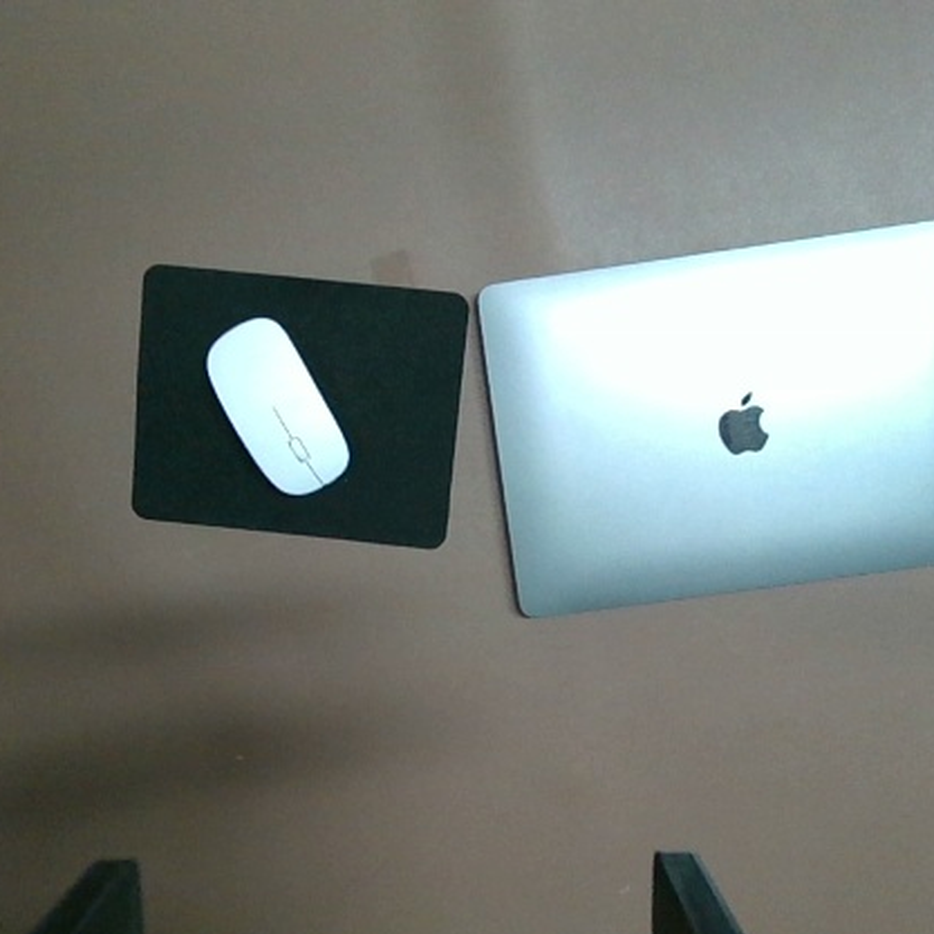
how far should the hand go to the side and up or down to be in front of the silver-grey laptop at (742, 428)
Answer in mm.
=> 187 mm to the right / 102 mm up
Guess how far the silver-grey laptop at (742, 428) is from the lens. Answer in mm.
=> approximately 539 mm
